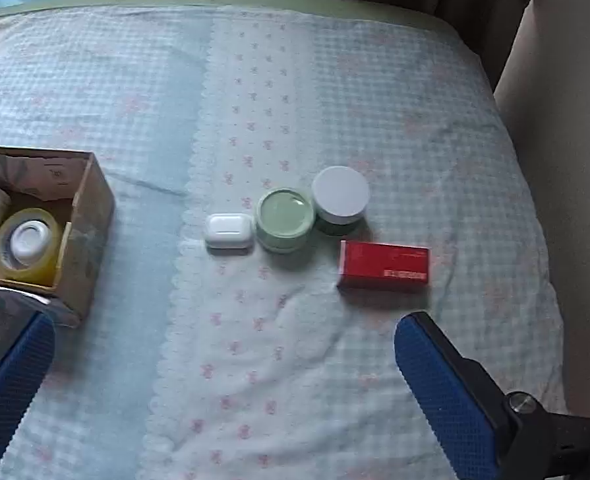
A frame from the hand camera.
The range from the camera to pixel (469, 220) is 48.9 cm.
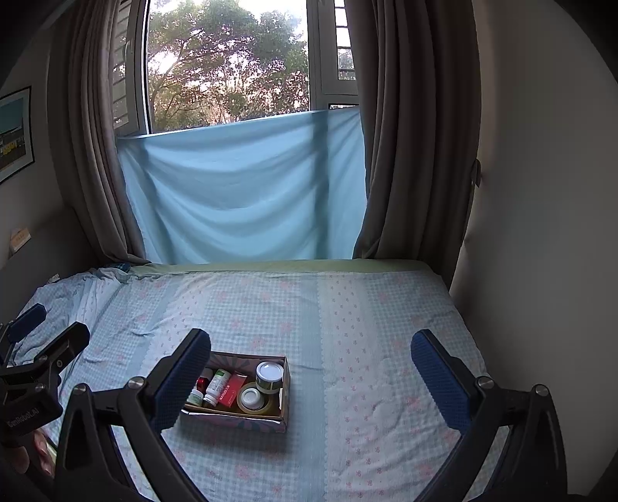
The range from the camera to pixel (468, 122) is 59.7 cm.
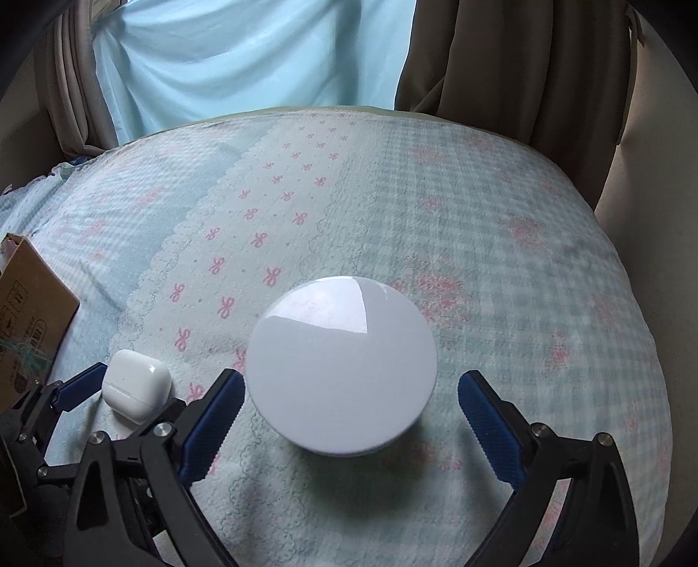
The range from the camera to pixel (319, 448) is 7.0 cm.
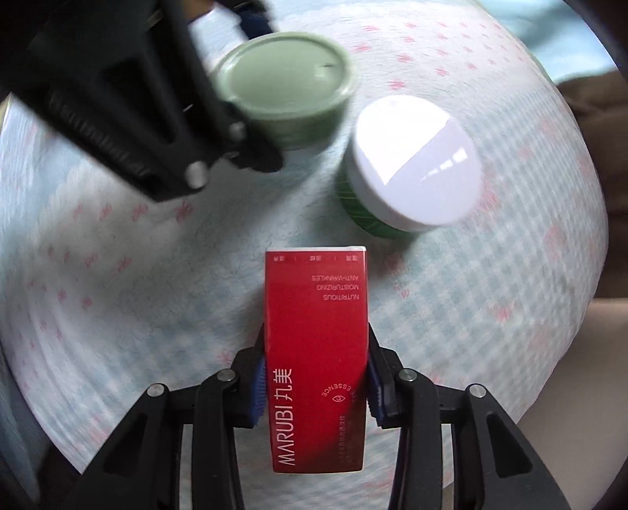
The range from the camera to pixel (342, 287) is 8.9 cm.
